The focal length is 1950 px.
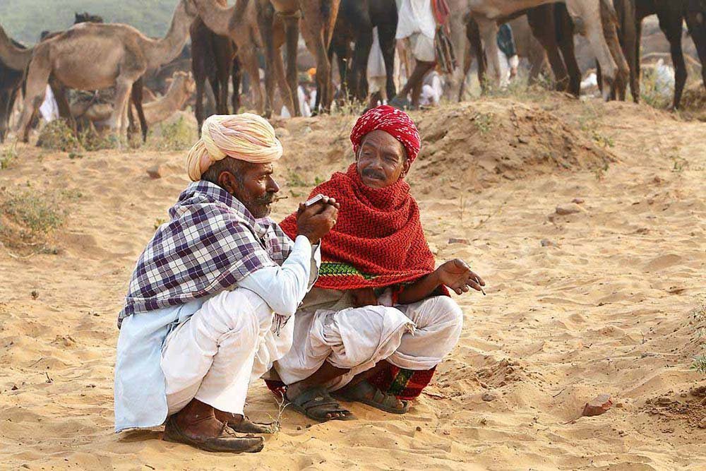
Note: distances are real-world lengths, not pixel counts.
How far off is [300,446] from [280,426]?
17.7 inches

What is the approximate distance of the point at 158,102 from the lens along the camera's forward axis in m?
33.7

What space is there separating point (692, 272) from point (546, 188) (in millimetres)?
4674

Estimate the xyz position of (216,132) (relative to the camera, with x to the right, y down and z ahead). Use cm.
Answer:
(-43, -33, 622)

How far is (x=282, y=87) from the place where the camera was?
2233 cm

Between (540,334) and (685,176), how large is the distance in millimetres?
5859

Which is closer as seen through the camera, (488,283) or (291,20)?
(488,283)

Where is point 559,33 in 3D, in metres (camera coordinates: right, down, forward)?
(2.36, -2.31, 22.36)

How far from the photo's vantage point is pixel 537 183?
1570 cm

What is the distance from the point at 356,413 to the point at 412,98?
15.1 metres

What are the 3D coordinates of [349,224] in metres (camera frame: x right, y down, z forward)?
(-0.01, -0.04, 7.08)

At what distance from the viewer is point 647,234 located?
12883mm

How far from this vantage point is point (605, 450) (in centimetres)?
648

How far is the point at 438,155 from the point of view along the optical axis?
16.4m

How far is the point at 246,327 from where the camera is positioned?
5871 mm

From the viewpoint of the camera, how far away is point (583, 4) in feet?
65.4

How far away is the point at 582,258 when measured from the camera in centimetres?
1213

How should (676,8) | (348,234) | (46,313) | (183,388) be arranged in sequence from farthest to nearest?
(676,8) > (46,313) > (348,234) > (183,388)

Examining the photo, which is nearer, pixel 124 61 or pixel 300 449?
pixel 300 449

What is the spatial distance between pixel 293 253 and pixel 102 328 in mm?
4467

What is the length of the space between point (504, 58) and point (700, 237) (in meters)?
22.8

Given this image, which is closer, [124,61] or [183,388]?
[183,388]

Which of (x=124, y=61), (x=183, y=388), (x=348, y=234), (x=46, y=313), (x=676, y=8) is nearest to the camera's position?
(x=183, y=388)
